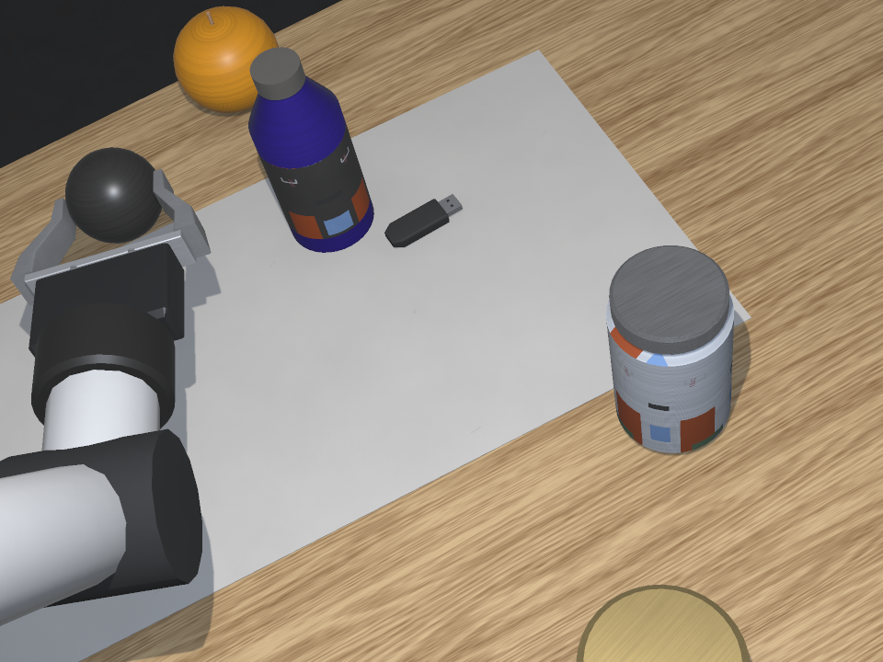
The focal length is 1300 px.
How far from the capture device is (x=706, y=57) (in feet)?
2.951

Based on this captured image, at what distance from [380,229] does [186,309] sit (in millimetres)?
138

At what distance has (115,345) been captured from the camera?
2.110ft

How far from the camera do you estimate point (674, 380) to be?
0.665m

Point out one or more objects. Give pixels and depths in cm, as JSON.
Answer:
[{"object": "plug", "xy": [421, 221], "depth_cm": 84.9}, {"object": "jar", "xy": [670, 348], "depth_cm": 64.5}]

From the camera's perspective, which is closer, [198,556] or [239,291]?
[198,556]

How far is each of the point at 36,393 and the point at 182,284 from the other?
4.24 inches

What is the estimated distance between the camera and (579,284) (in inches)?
31.94

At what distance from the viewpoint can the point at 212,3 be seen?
7.864 feet

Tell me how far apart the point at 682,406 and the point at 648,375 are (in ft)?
0.113

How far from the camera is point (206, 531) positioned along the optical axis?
75.8 centimetres

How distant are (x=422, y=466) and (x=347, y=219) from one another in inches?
7.00

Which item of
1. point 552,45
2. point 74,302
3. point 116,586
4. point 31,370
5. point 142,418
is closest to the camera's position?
point 116,586

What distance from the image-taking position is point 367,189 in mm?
855

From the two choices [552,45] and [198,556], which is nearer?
[198,556]

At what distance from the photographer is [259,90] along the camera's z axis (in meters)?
0.758

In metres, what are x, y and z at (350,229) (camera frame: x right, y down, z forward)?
(-0.059, -0.066, 0.847)

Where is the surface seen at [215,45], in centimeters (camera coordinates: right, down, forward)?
(-15.5, -19.6, 89.0)
